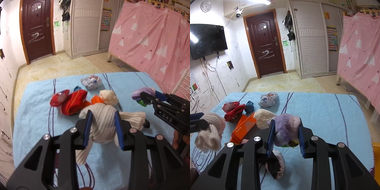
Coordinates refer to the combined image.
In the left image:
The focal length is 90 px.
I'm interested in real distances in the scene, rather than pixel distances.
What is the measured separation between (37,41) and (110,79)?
2.47 meters

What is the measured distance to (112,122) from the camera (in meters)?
0.11

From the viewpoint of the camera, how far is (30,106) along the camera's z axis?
24.5cm

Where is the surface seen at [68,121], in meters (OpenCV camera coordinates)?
(-0.073, 0.070, 0.229)

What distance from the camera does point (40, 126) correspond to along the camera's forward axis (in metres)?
0.21

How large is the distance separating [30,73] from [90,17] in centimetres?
184.8

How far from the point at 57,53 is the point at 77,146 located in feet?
9.03

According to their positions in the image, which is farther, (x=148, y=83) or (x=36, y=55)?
(x=36, y=55)

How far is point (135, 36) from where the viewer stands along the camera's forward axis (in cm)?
121.7

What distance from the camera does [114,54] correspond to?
1.73m

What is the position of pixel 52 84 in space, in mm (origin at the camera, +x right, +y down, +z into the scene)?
(-165, -40, 321)

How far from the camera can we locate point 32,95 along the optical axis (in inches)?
10.61

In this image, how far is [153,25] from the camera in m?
0.88

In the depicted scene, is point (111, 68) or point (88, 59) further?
point (88, 59)

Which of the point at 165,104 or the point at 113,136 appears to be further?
the point at 165,104

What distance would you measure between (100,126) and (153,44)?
5.093ft

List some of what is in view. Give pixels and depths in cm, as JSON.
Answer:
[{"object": "knotted cream knit sock", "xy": [104, 124], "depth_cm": 10.6}]

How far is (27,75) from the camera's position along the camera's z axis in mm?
1573
